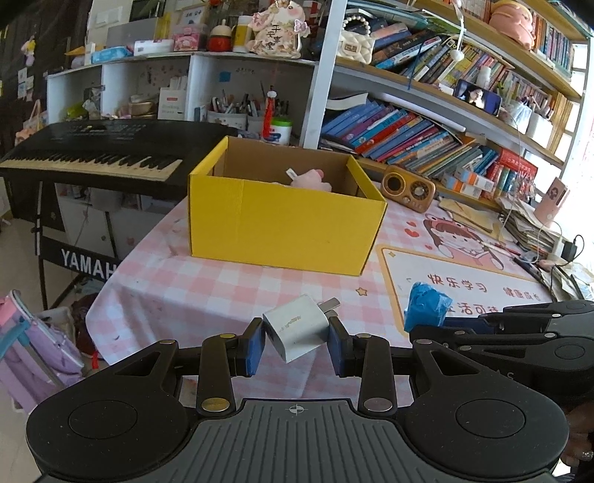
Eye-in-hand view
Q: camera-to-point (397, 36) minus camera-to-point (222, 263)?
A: 218 mm
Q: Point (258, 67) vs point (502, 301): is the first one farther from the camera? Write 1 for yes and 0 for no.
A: 1
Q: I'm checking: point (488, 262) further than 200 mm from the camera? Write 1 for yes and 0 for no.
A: 1
